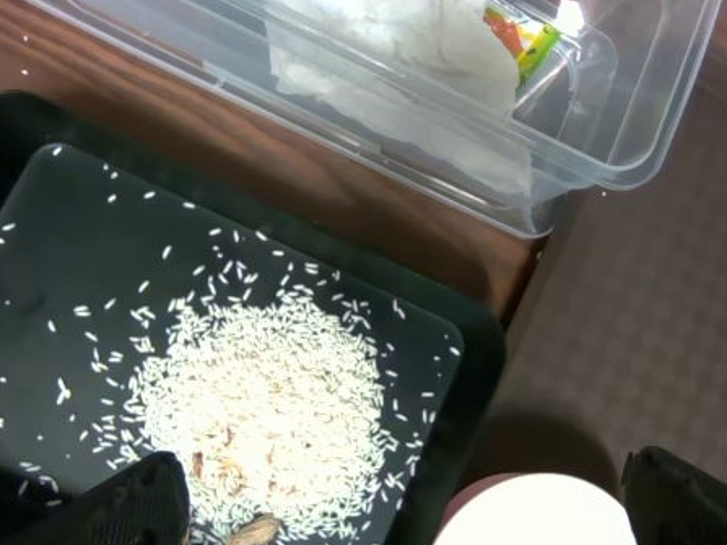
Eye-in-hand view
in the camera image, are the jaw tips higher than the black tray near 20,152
No.

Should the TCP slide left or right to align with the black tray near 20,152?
left

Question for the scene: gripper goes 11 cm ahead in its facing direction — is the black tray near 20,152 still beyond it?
Yes.

